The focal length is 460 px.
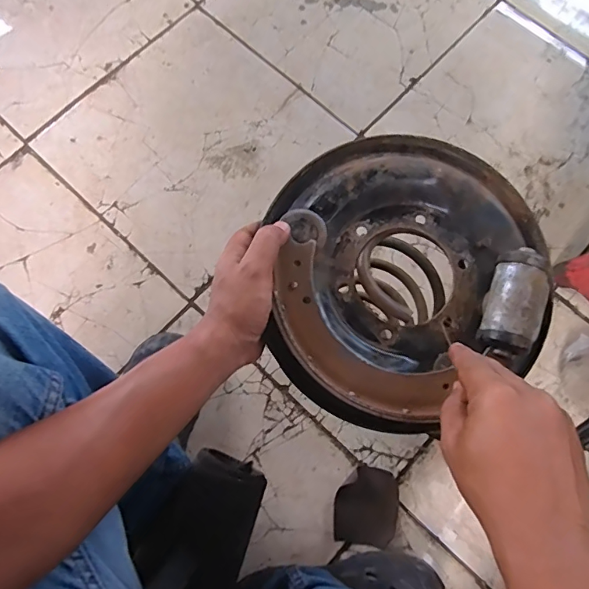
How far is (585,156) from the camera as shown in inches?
31.45

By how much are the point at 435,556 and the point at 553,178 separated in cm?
62.9

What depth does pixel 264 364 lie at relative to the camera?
712mm

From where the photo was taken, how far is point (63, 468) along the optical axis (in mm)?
288

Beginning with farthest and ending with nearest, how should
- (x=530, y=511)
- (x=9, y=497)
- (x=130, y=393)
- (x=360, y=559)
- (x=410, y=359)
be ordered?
(x=360, y=559) > (x=410, y=359) > (x=130, y=393) > (x=9, y=497) > (x=530, y=511)

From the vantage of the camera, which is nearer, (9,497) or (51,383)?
(9,497)

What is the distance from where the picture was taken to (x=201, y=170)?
30.99 inches

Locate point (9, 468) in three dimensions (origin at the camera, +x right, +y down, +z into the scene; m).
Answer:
(-0.169, 0.103, 0.275)

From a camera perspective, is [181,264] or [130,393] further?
[181,264]

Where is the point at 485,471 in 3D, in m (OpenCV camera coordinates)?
(0.108, 0.100, 0.263)

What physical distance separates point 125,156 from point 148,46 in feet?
0.747

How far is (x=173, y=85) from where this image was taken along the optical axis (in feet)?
2.712

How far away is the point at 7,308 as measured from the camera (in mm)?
331

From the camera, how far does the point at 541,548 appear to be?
0.236 m

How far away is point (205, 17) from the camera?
86.6 cm

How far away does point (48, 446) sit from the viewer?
288 mm

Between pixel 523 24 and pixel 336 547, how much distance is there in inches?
37.52

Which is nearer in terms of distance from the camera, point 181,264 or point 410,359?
point 410,359

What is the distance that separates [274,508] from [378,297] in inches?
15.80

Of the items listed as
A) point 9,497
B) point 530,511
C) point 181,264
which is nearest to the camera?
point 530,511

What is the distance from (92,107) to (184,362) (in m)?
0.663

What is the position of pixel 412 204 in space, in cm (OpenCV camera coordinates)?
(11.0, -8.4, 43.4)

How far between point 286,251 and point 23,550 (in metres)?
0.269
